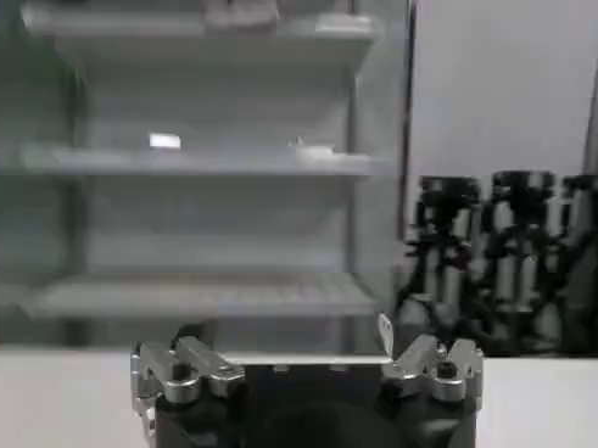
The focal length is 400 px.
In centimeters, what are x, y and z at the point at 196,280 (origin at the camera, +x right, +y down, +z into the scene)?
(-30.6, 16.9, 118.1)

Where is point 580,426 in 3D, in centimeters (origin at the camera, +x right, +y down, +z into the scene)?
(30.0, 21.7, 44.0)

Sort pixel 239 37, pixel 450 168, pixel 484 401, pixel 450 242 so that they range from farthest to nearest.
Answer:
pixel 450 168 > pixel 450 242 > pixel 239 37 > pixel 484 401

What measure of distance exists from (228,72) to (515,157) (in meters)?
1.181

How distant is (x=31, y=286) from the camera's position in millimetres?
1024

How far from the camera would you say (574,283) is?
1428 millimetres

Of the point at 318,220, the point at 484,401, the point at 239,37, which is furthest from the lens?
the point at 318,220

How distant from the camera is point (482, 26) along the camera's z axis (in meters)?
1.583

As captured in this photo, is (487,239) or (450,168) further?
(450,168)

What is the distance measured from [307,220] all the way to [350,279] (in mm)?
260

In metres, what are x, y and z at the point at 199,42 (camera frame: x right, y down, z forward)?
(-0.264, -0.478, 1.046)

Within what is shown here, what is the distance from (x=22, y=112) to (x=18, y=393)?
2.712 ft

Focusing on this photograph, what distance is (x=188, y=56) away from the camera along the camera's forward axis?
1191 millimetres

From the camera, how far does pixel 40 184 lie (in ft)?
3.520

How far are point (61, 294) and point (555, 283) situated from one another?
61.58 inches

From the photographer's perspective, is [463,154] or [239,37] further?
[463,154]

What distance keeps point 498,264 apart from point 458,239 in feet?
0.530

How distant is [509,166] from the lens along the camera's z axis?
1.667 metres

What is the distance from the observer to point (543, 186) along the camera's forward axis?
1.272 metres

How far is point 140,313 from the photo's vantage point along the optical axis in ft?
3.190

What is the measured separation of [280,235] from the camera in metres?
1.384

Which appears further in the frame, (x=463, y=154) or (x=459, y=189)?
(x=463, y=154)

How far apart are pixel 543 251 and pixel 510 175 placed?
30.8 centimetres
